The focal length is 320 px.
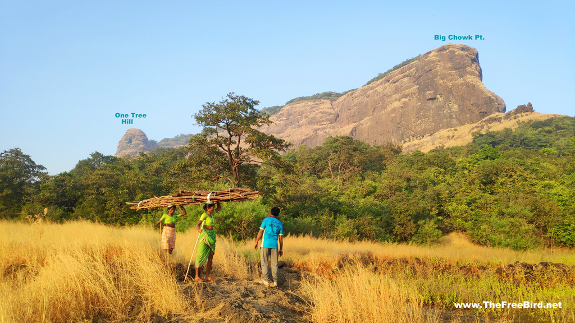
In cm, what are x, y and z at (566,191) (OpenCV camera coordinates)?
(2177, 235, 2478)

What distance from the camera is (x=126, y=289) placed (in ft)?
18.1

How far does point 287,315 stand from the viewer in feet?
17.3

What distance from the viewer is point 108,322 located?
15.4ft

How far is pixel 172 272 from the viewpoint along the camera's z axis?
673 cm

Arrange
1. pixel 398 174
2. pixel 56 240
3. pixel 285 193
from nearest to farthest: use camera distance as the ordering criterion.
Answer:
pixel 56 240 → pixel 285 193 → pixel 398 174

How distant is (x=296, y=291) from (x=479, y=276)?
18.4 ft

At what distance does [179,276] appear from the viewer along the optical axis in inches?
271

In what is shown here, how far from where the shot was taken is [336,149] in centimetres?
4844

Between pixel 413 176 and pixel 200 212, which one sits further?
pixel 413 176

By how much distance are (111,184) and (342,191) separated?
2186 cm

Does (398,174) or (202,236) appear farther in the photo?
(398,174)

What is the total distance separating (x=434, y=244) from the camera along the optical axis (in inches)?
858

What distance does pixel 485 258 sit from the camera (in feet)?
40.8

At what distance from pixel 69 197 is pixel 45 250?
17975mm

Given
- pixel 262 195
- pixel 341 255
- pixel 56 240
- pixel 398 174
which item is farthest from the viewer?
pixel 398 174

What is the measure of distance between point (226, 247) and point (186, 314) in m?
4.70

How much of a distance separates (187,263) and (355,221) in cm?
1675

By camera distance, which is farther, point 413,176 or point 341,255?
point 413,176

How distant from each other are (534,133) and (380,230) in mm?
55527

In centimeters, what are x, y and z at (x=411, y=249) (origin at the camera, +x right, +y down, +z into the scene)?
(557, 398, 1429)

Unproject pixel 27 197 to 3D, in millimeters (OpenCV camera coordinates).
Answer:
(-17500, 2398, 21344)

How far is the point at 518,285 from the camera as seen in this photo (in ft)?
26.8
